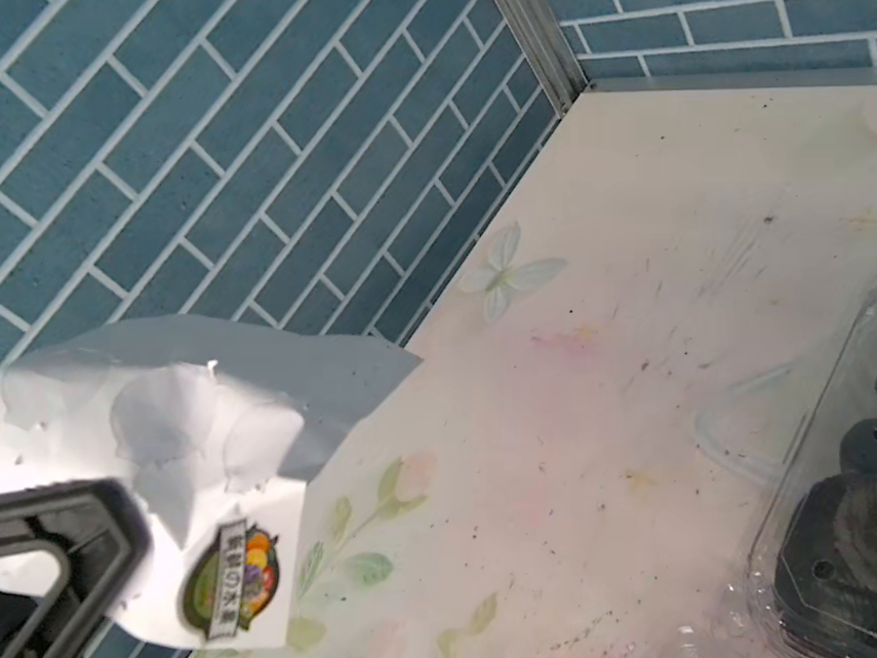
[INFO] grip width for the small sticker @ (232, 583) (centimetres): 1.4
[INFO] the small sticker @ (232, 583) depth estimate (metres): 0.121
